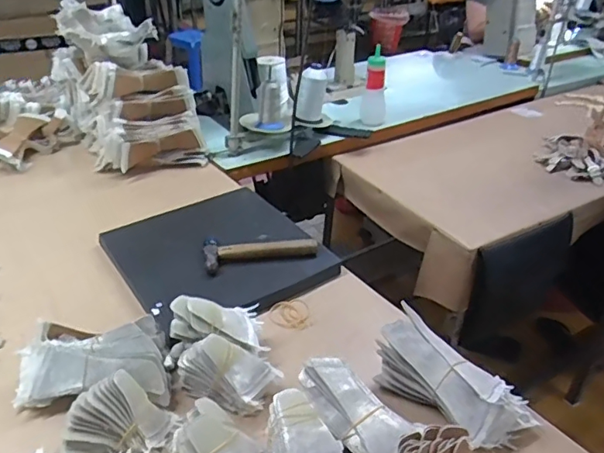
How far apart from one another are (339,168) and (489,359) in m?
0.977

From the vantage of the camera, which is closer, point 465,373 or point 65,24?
point 465,373

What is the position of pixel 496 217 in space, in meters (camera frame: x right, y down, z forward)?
(0.485, -0.022, 1.310)

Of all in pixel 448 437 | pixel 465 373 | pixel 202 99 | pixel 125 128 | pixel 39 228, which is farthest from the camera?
pixel 202 99

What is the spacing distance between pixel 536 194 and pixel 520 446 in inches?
33.06

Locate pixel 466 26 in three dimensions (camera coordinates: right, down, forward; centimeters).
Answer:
(72.3, -87.7, 231.2)

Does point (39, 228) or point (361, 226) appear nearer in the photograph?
point (39, 228)

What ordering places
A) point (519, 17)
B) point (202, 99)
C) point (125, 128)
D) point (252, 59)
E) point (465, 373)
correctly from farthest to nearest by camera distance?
point (519, 17) → point (202, 99) → point (252, 59) → point (125, 128) → point (465, 373)

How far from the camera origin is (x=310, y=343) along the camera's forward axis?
75.3 centimetres

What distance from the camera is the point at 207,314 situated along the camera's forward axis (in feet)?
2.225

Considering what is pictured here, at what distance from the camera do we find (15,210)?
1.028 metres

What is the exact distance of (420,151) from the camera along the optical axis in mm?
1342

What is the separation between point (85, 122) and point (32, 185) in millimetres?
198

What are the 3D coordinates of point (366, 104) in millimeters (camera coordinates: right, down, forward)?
(169, -319, 1375)

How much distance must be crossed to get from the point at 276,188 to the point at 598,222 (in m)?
0.783

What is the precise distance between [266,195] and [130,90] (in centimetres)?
47.0

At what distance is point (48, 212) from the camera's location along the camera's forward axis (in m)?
1.034

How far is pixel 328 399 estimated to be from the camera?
59.8 cm

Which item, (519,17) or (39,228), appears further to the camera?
(519,17)

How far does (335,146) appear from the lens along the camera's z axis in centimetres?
127.5

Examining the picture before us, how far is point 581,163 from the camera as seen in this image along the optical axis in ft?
4.226

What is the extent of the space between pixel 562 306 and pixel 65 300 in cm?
128.6

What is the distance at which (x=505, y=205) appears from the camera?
130.7 centimetres
